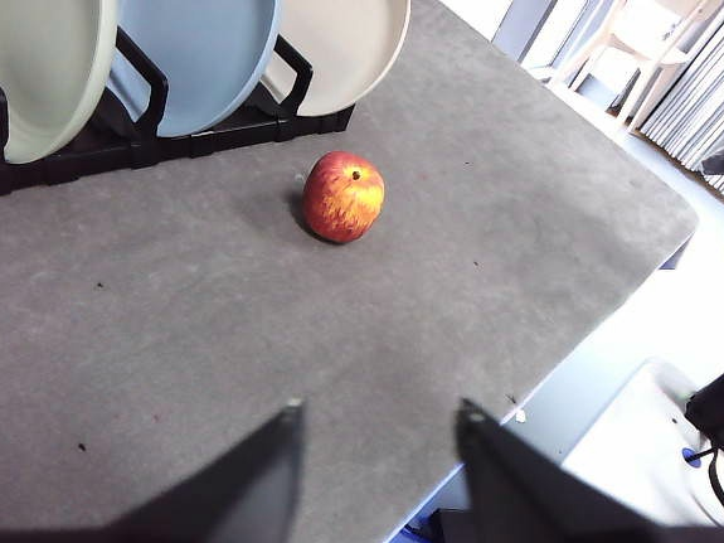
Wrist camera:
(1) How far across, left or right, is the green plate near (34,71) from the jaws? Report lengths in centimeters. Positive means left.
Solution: 25
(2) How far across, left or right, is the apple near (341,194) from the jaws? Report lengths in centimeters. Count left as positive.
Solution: 3
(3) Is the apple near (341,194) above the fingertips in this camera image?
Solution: Yes.
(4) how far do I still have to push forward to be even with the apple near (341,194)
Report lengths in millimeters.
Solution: 365
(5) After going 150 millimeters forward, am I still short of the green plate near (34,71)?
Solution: Yes.
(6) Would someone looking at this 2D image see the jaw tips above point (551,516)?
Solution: Yes.
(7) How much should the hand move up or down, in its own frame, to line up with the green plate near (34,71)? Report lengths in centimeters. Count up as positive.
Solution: 8
